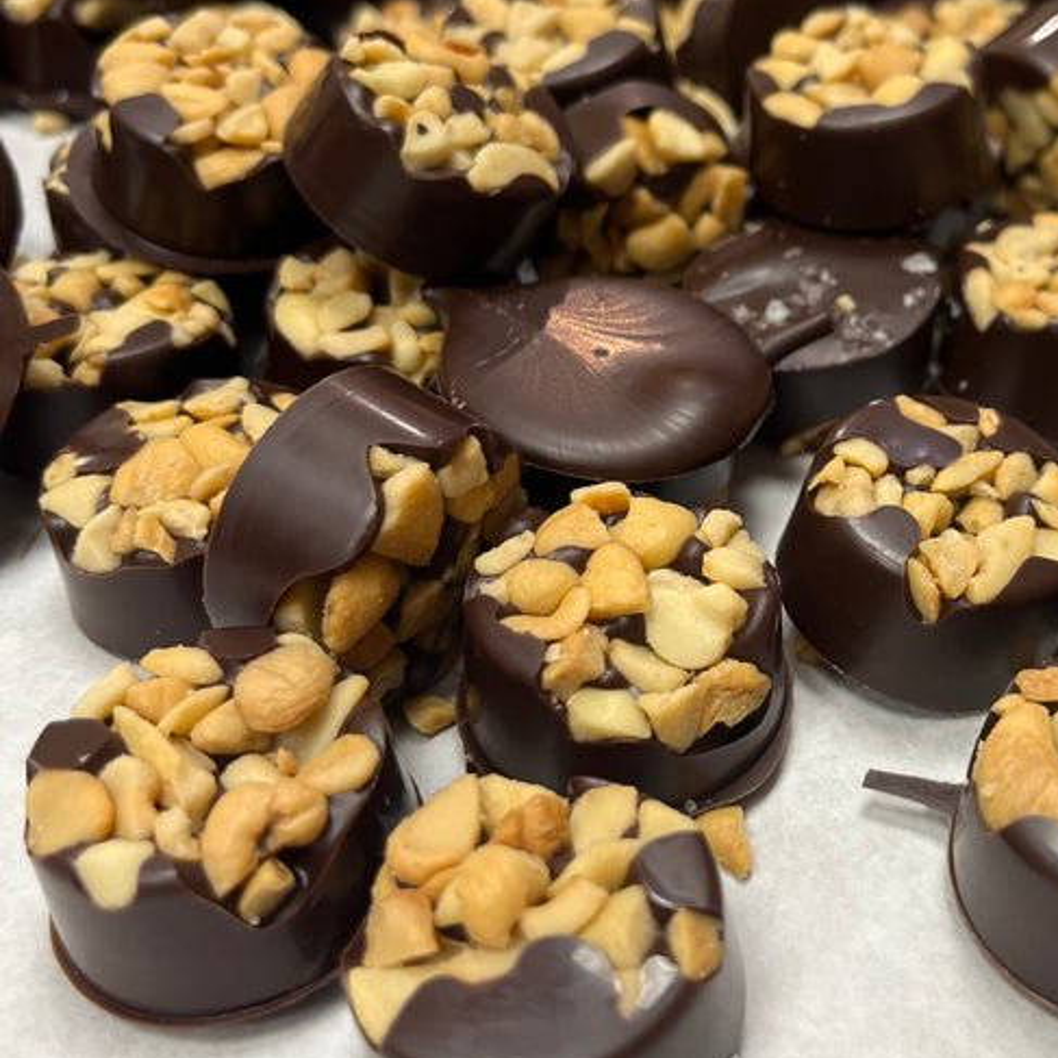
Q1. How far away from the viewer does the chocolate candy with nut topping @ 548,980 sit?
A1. approximately 16.4 cm

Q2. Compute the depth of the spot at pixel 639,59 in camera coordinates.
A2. approximately 24.4 cm

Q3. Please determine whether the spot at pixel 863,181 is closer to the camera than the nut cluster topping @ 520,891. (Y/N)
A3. N

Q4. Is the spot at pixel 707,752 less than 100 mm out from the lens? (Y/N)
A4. N

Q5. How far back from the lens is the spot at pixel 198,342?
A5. approximately 22.4 cm

